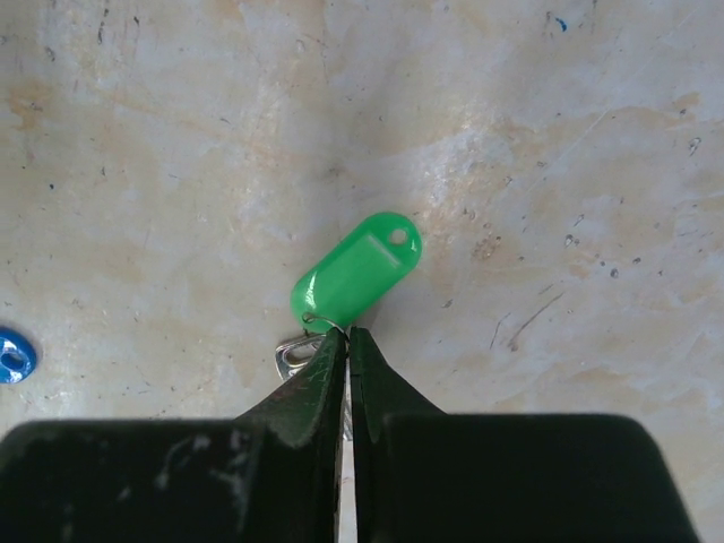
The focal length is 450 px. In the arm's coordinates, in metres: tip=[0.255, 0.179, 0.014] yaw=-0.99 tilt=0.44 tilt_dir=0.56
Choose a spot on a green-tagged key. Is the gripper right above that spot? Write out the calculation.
Green-tagged key: pixel (380, 251)
Going straight down, the gripper lands at: (350, 329)
Error right in the image ~ 0.009 m
Error up in the image ~ 0.031 m
Image right, in the arm's axes = (cos(yaw), sin(yaw)) = (cos(-0.99), sin(-0.99)) = (0.549, -0.836)
Image up, in the arm's axes = (-sin(yaw), cos(yaw)) = (0.836, 0.549)
Move = error right * image right + error up * image up = 0.009 * (0.549, -0.836) + 0.031 * (0.836, 0.549) = (0.031, 0.009) m
Goal = tip + move = (0.255, 0.179) + (0.031, 0.009) = (0.286, 0.188) m
Length of the move = sqrt(0.031**2 + 0.009**2) = 0.032 m
Lined up (within 0.02 m)? 0.032 >= 0.02, so no
